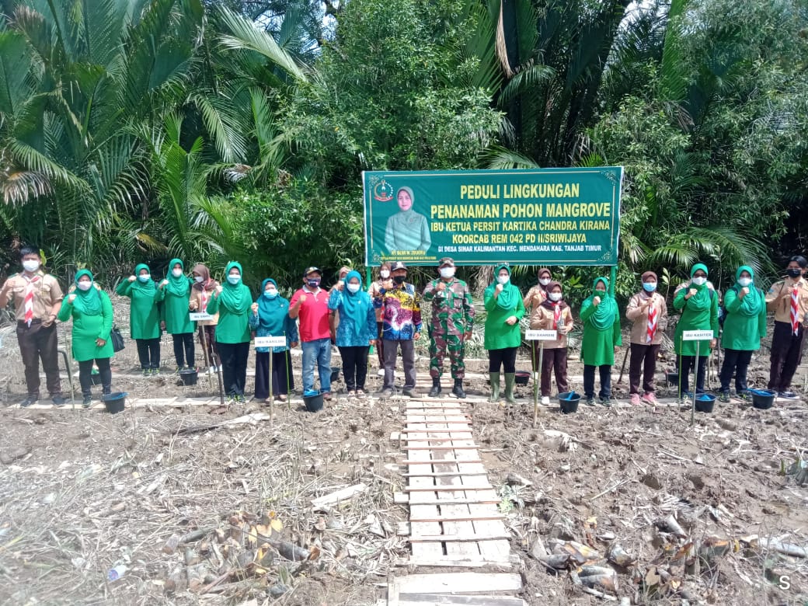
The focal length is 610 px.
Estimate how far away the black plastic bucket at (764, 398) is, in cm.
702.3
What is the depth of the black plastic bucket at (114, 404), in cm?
686.7
